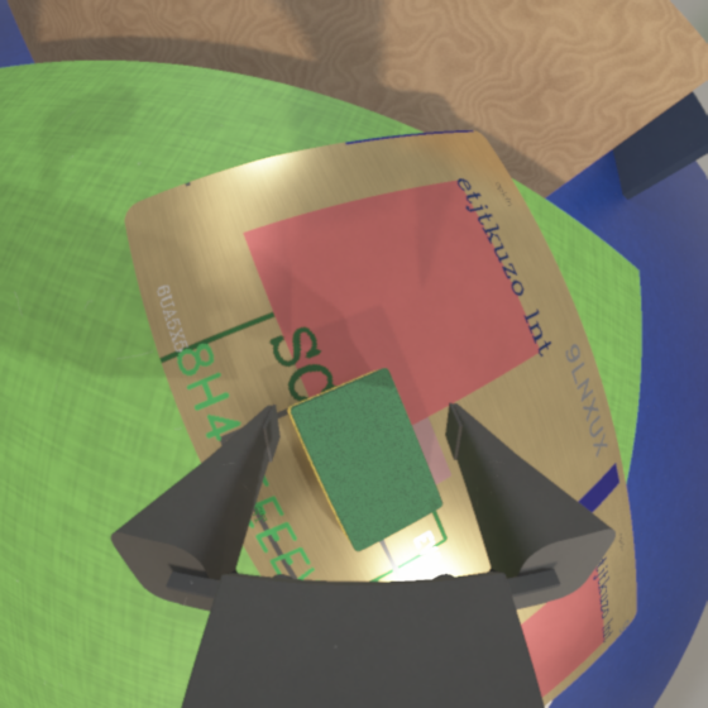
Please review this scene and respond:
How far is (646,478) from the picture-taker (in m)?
1.374

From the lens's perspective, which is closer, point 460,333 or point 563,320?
point 460,333

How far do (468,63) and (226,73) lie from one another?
34.0 cm

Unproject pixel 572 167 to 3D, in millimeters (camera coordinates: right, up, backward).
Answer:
(373, 319, -459)

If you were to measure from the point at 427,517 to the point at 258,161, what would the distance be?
268 mm

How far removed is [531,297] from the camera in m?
0.253

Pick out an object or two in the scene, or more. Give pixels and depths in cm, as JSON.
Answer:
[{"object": "sponge", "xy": [367, 458], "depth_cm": 17.5}]

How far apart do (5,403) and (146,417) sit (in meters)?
0.115

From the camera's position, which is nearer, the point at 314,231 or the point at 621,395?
the point at 314,231

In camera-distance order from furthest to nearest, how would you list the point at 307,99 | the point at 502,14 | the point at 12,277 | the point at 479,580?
the point at 502,14
the point at 307,99
the point at 12,277
the point at 479,580

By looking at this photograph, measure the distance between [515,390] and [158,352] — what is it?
0.784ft

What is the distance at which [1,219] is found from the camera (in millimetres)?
159

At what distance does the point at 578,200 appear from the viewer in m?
1.508

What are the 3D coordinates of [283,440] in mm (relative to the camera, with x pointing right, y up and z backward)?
(-40, -49, -193)

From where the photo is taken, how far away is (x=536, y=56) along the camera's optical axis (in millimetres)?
298

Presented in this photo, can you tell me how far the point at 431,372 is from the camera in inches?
8.72

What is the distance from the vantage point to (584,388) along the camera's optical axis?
256 mm

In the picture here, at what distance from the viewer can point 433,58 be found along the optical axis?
36.1 centimetres
